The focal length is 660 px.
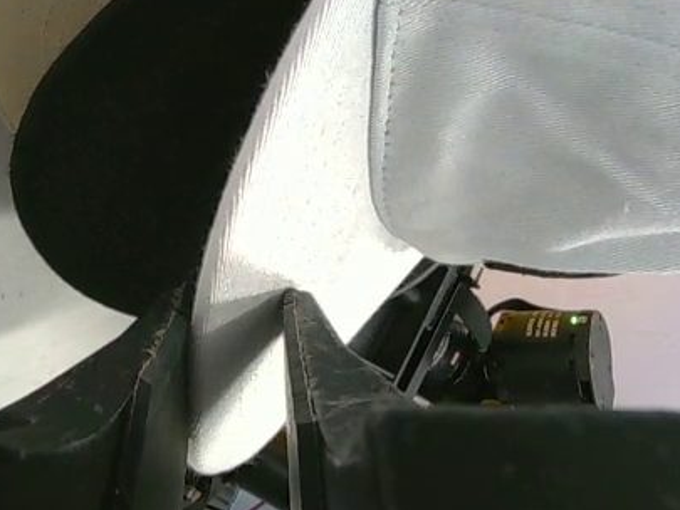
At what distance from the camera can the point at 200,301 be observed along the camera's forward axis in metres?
0.12

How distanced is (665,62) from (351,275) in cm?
8.3

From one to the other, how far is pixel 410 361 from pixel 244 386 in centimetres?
20.1

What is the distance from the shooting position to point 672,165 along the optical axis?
116 millimetres

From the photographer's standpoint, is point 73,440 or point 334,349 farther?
point 334,349

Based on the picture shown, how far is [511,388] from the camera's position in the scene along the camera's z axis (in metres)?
0.38

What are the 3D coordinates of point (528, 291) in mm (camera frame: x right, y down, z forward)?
(204, 39, 754)

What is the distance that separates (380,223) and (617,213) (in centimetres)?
5.2

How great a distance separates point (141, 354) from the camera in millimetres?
99

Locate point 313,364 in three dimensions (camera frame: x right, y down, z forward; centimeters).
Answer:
(-0.4, 1.6, 9.8)

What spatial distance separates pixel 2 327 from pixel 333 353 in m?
0.19

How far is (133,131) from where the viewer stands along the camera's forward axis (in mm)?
129

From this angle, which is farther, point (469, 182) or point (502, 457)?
point (469, 182)

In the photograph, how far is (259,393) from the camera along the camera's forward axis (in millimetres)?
147

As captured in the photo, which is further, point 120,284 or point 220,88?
point 120,284

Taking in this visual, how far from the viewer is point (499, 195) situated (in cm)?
13.3

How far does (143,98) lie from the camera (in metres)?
0.12

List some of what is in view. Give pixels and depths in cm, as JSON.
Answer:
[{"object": "black brim", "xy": [126, 156], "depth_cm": 13.3}]
